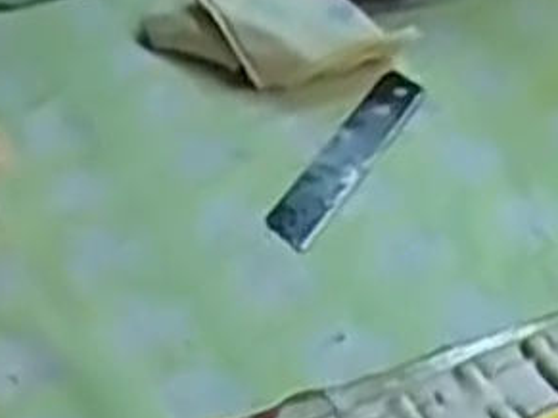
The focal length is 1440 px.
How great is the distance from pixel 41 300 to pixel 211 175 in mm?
72

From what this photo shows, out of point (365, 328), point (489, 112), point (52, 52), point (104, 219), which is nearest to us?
point (365, 328)

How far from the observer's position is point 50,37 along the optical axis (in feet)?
1.723

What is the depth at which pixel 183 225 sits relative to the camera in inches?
15.95

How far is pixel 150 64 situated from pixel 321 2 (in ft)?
0.207

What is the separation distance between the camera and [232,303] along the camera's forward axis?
0.378 m

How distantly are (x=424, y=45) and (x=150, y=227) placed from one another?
13.5cm

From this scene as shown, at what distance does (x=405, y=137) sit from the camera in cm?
44.8

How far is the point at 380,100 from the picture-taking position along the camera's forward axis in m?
0.464

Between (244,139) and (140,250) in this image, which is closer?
(140,250)

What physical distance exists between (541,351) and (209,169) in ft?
0.546

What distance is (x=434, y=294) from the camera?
0.370 m

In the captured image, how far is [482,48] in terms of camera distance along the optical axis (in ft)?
1.616

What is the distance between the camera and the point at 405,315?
14.35 inches

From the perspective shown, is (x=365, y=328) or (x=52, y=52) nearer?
(x=365, y=328)

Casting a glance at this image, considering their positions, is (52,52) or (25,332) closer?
(25,332)

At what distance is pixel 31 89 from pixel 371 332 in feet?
0.601

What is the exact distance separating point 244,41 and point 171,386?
16.0 centimetres

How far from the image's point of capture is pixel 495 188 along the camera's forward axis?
0.408 meters

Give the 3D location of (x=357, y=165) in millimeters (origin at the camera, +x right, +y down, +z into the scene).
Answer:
(24, -13, 434)

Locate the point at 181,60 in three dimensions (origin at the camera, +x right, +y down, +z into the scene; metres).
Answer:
(-0.034, -0.052, 0.502)

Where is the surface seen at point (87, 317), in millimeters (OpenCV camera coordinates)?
(-49, 28, 376)

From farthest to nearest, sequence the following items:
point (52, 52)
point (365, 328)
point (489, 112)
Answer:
point (52, 52) → point (489, 112) → point (365, 328)
